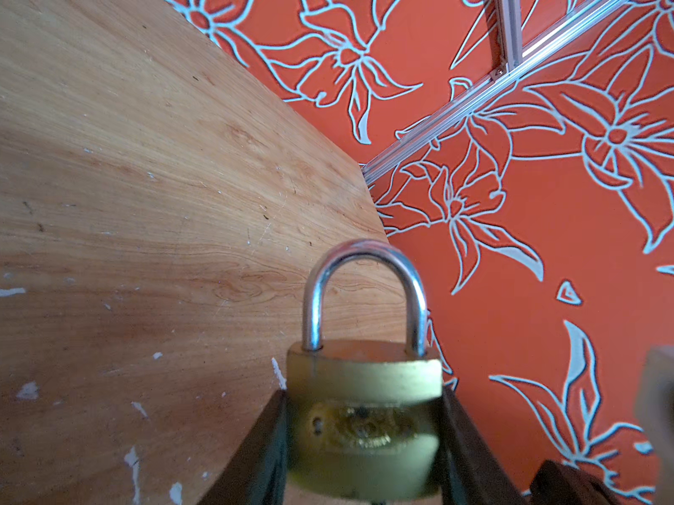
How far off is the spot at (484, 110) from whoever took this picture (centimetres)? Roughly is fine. 62 cm
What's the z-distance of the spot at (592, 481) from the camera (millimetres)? 123 mm
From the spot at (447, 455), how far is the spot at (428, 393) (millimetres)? 16 mm
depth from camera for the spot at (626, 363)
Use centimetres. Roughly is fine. 42 cm
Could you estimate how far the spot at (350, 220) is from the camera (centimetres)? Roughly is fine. 50 cm
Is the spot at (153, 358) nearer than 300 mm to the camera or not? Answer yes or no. yes
